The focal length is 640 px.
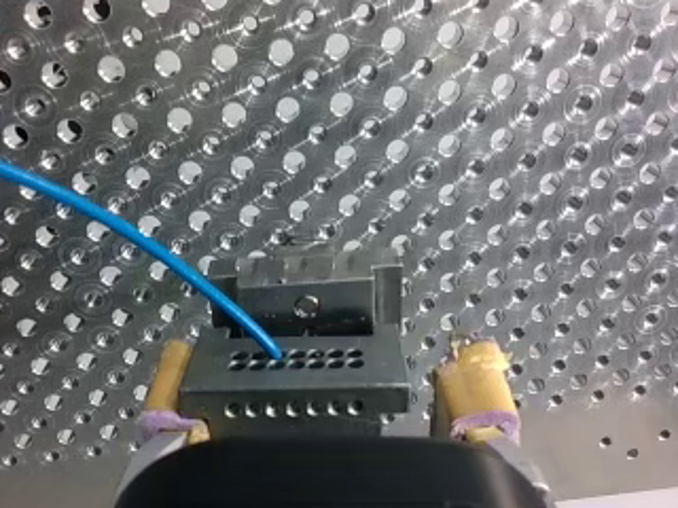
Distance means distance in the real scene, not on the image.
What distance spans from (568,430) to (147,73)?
25.5cm

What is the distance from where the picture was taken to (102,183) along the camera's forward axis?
0.244 metres

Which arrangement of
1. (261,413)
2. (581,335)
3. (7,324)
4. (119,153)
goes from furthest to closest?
(581,335)
(7,324)
(119,153)
(261,413)

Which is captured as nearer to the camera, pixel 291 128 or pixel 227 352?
pixel 227 352

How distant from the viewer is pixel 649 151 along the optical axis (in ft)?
0.849

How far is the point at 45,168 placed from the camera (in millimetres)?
240

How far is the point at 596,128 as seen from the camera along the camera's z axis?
0.252 meters

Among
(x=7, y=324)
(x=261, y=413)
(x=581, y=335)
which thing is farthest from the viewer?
(x=581, y=335)

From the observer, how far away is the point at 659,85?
0.811 feet

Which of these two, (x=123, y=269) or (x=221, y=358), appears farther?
(x=123, y=269)

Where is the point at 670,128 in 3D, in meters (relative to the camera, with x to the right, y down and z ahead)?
(0.130, -0.049, 0.255)

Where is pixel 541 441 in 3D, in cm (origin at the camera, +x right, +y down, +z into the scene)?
(10.1, 9.4, 32.1)

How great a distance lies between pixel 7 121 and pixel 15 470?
17.0 centimetres

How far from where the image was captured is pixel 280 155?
245mm

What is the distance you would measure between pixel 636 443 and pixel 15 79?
32.5 cm

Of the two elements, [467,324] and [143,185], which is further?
[467,324]

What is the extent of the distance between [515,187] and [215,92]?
0.124 metres

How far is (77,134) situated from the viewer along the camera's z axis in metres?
0.236

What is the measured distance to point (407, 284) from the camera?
0.907ft

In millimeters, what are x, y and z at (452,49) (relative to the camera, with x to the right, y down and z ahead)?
(41, -74, 234)

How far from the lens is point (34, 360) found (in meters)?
0.276

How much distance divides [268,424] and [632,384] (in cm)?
24.2

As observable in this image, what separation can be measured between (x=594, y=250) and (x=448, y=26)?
11.5 centimetres
